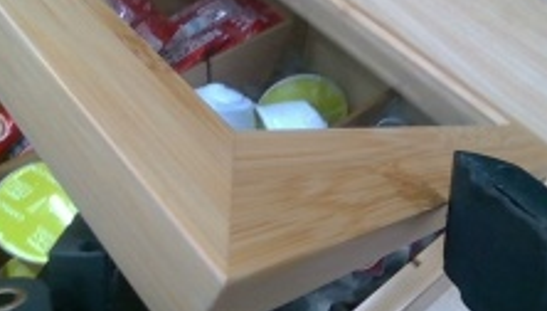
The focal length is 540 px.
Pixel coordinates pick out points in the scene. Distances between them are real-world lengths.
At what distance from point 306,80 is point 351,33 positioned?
35 millimetres

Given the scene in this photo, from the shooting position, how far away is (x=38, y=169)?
22.6cm

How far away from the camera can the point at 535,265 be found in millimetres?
74

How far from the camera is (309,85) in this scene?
0.287m

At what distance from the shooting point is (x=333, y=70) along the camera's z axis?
0.296m

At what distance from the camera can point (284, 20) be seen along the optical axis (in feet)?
0.978

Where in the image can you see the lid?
[321, 191]

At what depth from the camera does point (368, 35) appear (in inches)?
11.26

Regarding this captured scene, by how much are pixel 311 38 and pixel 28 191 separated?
169 millimetres

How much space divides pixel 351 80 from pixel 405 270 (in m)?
0.118

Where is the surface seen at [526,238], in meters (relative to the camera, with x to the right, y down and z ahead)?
(0.035, 0.012, 0.076)

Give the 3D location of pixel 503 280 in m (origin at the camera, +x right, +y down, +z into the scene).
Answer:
(0.035, 0.019, 0.081)

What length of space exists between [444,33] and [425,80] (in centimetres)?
16.3

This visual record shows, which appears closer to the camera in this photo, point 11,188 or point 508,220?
point 508,220

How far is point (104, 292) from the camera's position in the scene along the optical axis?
72 millimetres

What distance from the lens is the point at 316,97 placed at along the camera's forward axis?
0.286m
